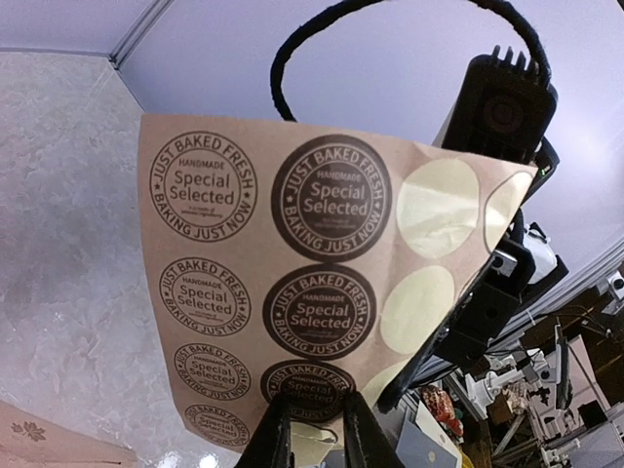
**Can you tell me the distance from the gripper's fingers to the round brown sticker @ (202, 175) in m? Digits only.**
0.072

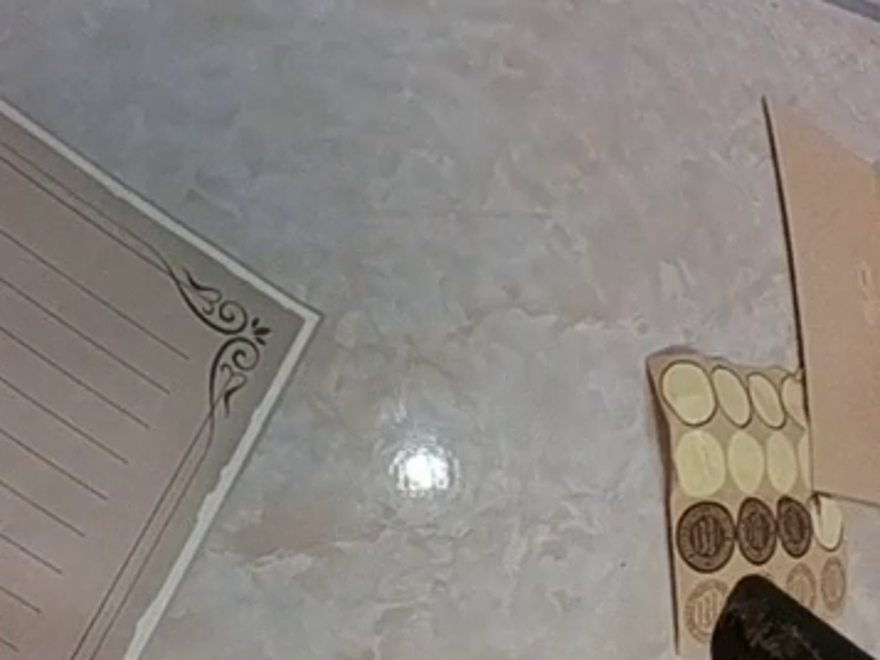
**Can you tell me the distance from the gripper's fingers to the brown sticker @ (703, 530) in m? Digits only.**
0.253

